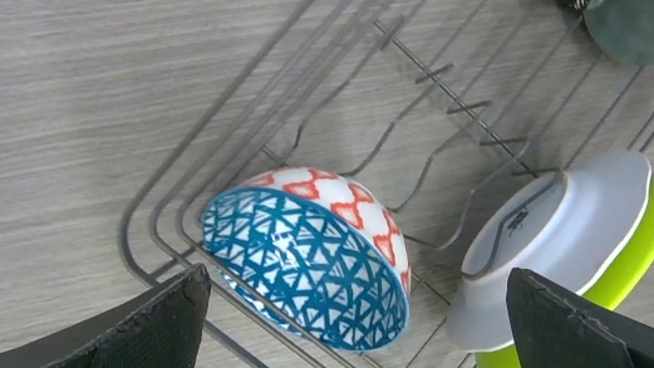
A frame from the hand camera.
Q: If one arm comes in from the left edge of the photo and another from the right, which arm is nearer to the white plate located at (x=578, y=225), right or left?
A: Right.
Q: Suppose someone pokes the white plate located at (x=578, y=225) so it slides right in the picture; does it go away from the centre or toward the centre of the frame?
A: Away from the centre.
